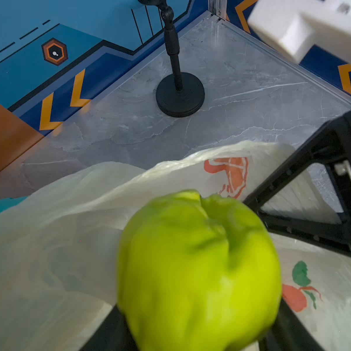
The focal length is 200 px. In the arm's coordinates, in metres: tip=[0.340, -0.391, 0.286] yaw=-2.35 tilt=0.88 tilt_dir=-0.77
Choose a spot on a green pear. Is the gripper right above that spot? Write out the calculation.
Green pear: pixel (198, 267)
Where the gripper would land: (202, 283)
Offset right in the picture ~ -0.001 m
Offset up in the picture ~ 0.007 m
Picture right, in the arm's axes = (cos(yaw), sin(yaw)) = (cos(-2.35), sin(-2.35)) = (-0.703, -0.711)
Picture up, in the arm's axes = (-sin(yaw), cos(yaw)) = (0.711, -0.703)
Move = offset right * picture right + offset up * picture up = -0.001 * (-0.703, -0.711) + 0.007 * (0.711, -0.703) = (0.006, -0.004) m
Goal = tip + move = (0.340, -0.391) + (0.006, -0.004) = (0.346, -0.395) m
Length of the move = sqrt(0.006**2 + (-0.004)**2) = 0.007 m
Lined up (within 0.02 m)? 0.007 < 0.02, so yes
